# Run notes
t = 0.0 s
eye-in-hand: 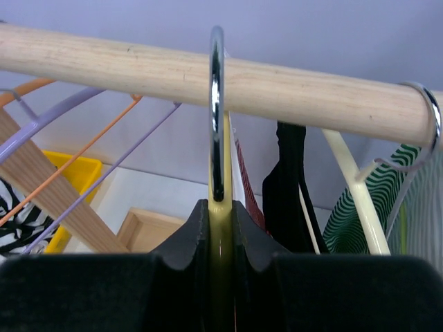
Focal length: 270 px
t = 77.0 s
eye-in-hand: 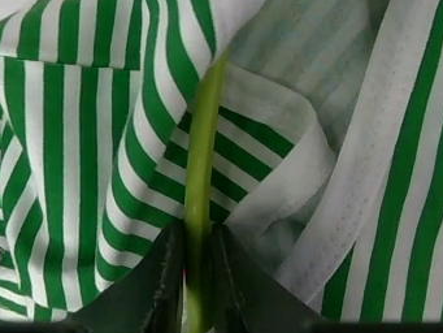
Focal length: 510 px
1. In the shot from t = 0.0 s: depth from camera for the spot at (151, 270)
Approximately 0.038 meters
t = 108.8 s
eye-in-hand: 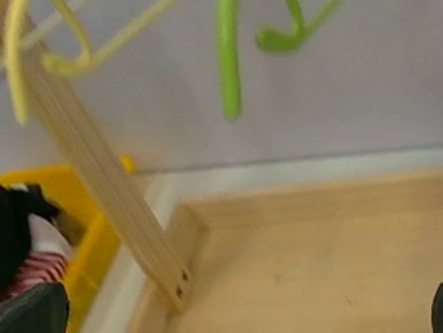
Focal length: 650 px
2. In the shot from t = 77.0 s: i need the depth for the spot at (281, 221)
Approximately 0.139 meters
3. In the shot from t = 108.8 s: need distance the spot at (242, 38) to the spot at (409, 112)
Approximately 0.208 meters
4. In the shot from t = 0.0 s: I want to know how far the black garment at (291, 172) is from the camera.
Approximately 0.319 meters
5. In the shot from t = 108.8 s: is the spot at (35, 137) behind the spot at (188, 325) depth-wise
Yep
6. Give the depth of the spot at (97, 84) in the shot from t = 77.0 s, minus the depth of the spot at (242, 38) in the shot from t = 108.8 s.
-0.602 meters
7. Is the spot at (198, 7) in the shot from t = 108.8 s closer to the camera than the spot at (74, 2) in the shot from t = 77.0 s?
Nope
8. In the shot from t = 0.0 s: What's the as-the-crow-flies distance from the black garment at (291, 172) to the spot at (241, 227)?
Approximately 0.234 meters
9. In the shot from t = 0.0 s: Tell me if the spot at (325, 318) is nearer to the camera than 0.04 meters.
Yep
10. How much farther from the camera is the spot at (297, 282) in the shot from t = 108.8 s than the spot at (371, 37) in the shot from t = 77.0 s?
0.542 meters
